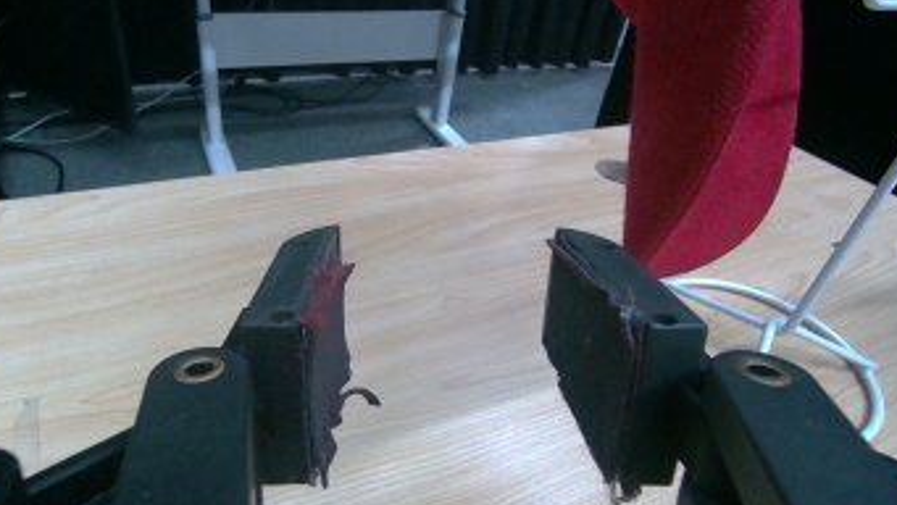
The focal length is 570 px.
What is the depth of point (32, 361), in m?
0.281
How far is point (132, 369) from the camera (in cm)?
28.4
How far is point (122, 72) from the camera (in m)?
1.375
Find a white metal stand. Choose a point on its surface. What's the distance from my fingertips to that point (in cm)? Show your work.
Where the fingertips would meet: at (446, 291), depth ≈ 11.2 cm
White metal stand: at (248, 40), depth ≈ 154.9 cm
Ahead = object depth - fingertip depth = 154.9 - 11.2 = 143.7 cm
Right of the fingertips ≈ -40.2 cm
Down from the fingertips ≈ -59.7 cm
Total distance = √(ahead² + right² + down²) = √(143.7² + (-40.2)² + (-59.7)²) = 160.7 cm
